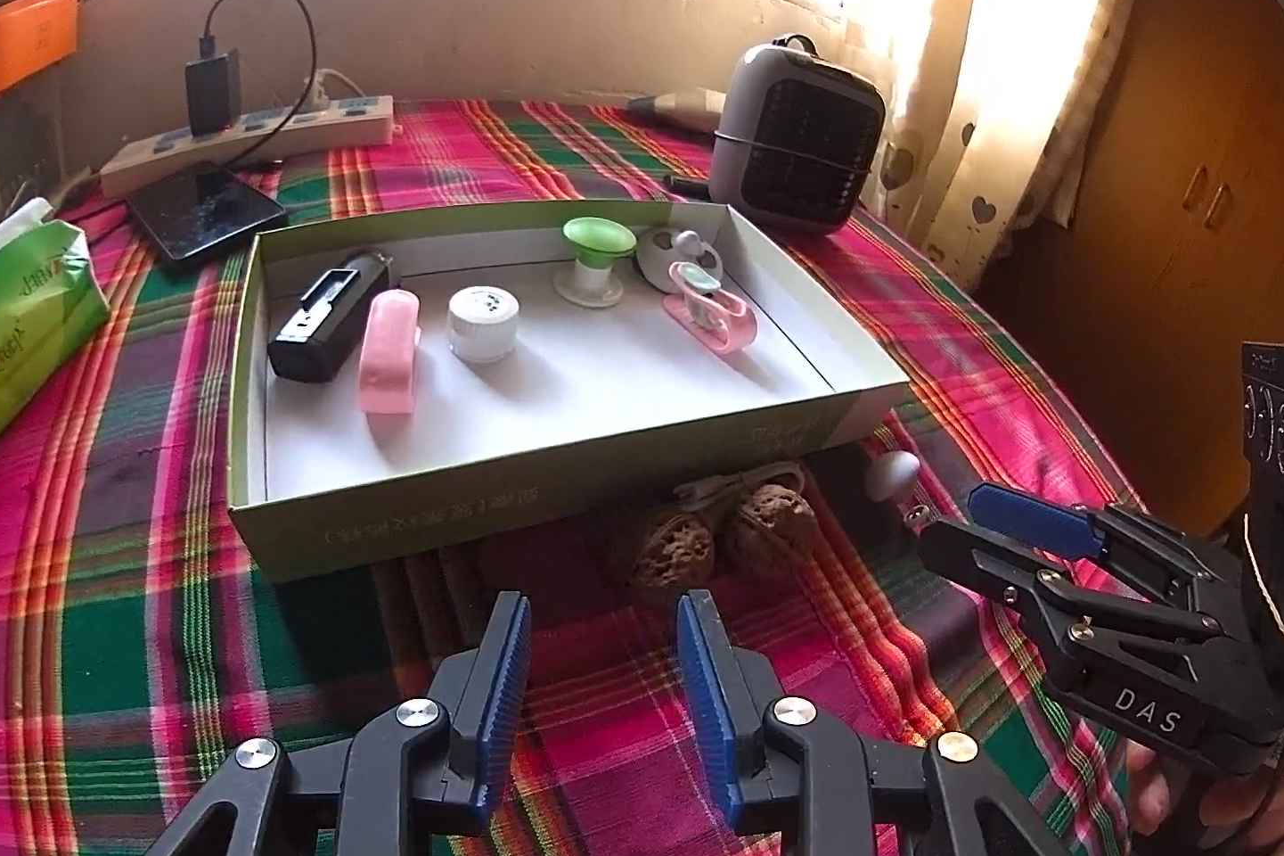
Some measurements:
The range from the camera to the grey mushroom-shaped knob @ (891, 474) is 7.4 inches.
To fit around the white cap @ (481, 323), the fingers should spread 1.0 inches.
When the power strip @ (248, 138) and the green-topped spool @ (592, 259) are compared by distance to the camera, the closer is the green-topped spool.
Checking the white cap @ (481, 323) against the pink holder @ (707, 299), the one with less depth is the white cap.
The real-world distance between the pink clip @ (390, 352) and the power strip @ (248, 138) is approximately 12.3 inches.
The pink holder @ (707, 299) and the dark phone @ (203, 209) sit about 11.7 inches from each other.
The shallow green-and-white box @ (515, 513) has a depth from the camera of 6.0 inches.
